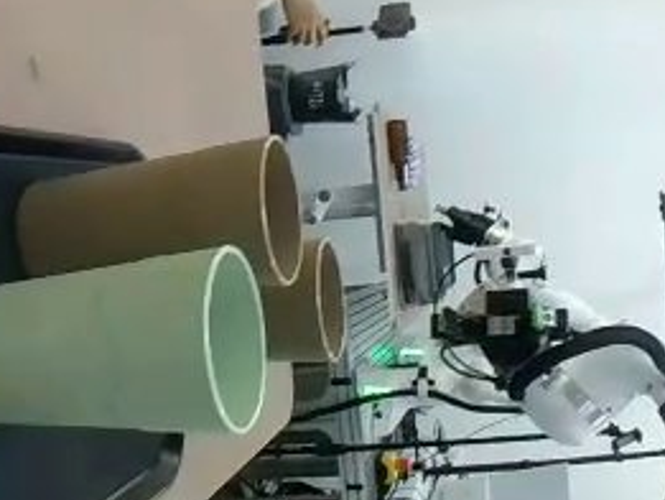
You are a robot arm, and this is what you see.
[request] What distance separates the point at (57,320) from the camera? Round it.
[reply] about 40 cm
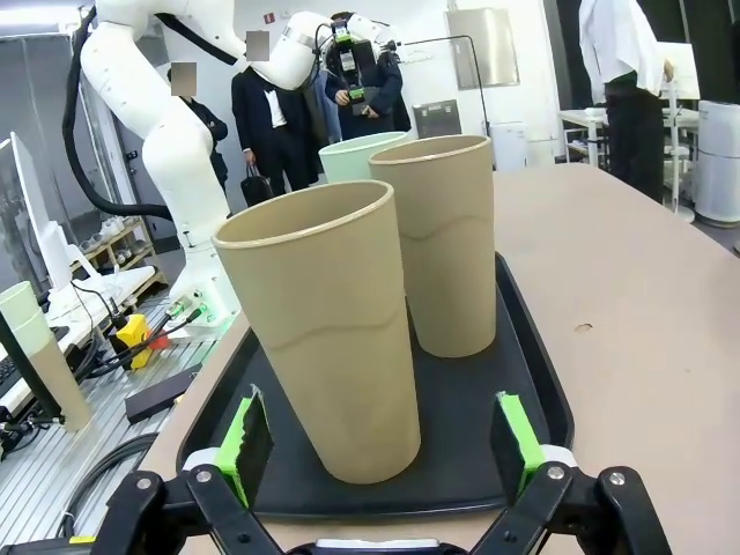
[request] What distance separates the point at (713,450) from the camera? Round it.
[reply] about 18 cm
